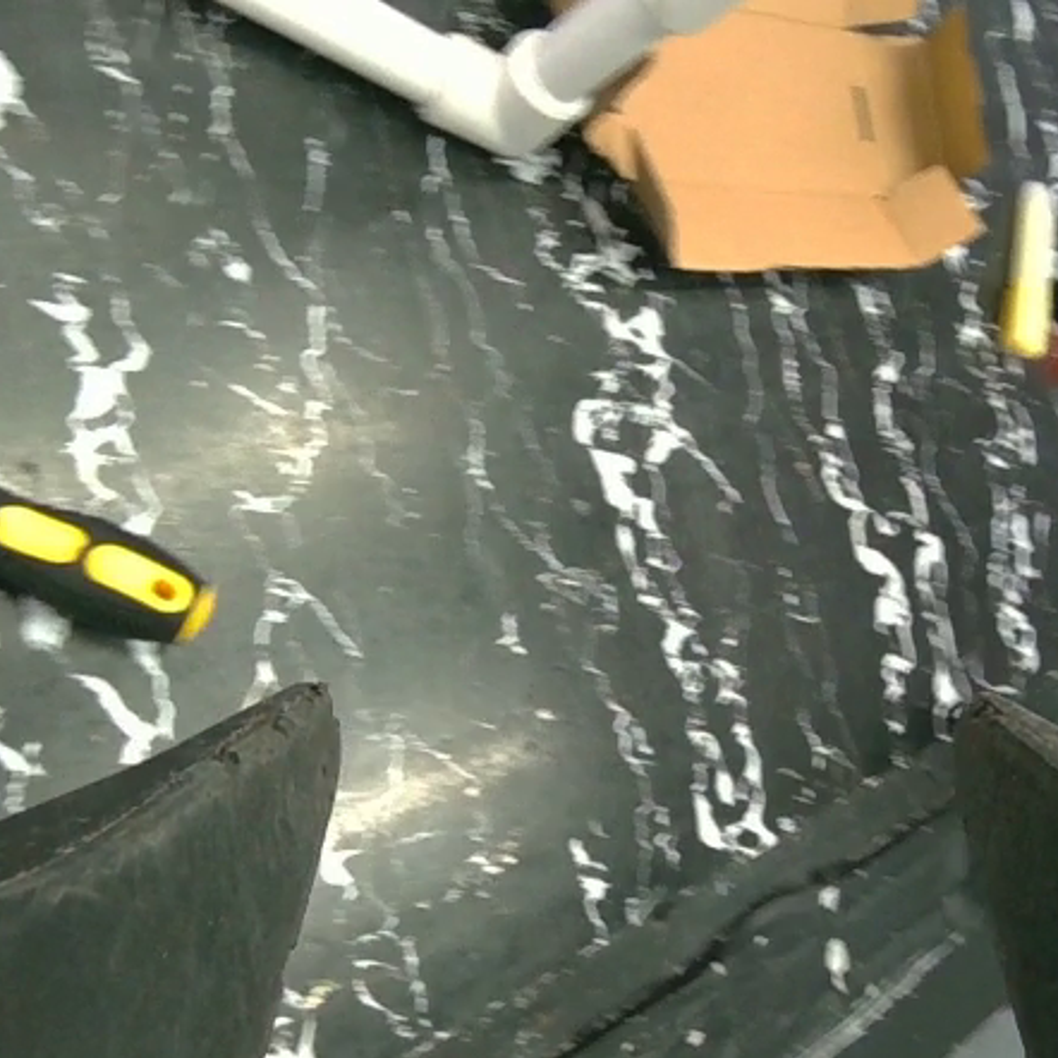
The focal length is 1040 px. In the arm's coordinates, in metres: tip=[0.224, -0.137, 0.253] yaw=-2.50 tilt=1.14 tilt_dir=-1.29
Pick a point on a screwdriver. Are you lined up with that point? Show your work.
Screwdriver: at (46, 551)
Spot straight below the gripper: (203, 717)
Gap right in the picture ≈ -0.052 m
Gap up in the picture ≈ 0.045 m
Picture right, in the arm's axes = (cos(yaw), sin(yaw)) = (cos(-2.50), sin(-2.50)) = (-0.801, -0.598)
Picture up, in the arm's axes = (-sin(yaw), cos(yaw)) = (0.598, -0.801)
Move = gap right × picture right + gap up × picture up = -0.052 × (-0.801, -0.598) + 0.045 × (0.598, -0.801) = (0.069, -0.005) m
Target = tip + move = (0.224, -0.137) + (0.069, -0.005) = (0.293, -0.142) m
Length of the move = √(0.069² + (-0.005)²) = 0.069 m
Lined up (within 0.02 m)? 0.069 ≥ 0.02, so no
